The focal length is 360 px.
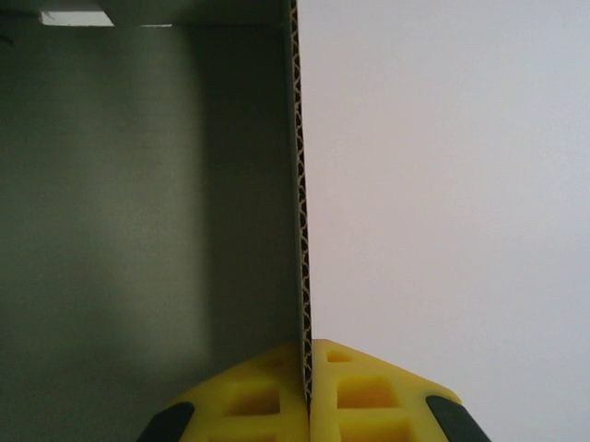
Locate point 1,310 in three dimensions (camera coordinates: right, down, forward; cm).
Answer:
(-8.4, 2.6, 10.1)

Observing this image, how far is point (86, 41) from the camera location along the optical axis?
0.098 metres

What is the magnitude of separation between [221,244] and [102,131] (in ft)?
0.149

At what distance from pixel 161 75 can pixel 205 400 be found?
84mm

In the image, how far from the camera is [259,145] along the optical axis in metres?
0.102

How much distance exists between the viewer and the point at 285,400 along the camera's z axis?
65 millimetres

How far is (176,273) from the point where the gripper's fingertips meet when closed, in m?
0.043

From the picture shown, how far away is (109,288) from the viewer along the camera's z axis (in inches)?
4.07

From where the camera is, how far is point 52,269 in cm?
10.2

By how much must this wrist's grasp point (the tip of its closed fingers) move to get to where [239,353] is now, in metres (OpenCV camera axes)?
(-0.018, 0.004, 0.013)

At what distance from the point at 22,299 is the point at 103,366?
3.0 cm

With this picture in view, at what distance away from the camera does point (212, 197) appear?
0.104 meters

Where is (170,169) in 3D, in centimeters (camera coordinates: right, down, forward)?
(-3.6, -1.4, 10.2)

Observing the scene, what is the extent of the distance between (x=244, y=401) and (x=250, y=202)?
0.175 feet

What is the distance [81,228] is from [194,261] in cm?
3.3

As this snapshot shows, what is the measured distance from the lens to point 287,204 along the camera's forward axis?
0.103m

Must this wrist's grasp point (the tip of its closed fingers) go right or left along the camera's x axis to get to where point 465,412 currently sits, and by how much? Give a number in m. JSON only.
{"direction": "right", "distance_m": 0.027}

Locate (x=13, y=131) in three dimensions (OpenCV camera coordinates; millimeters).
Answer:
(-78, -24, 97)

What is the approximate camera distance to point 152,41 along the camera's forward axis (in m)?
0.099

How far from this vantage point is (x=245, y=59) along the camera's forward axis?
0.328 ft

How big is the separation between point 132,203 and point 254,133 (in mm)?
40

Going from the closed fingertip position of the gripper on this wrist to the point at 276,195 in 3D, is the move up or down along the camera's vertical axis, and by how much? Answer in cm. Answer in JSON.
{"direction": "up", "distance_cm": 4.3}
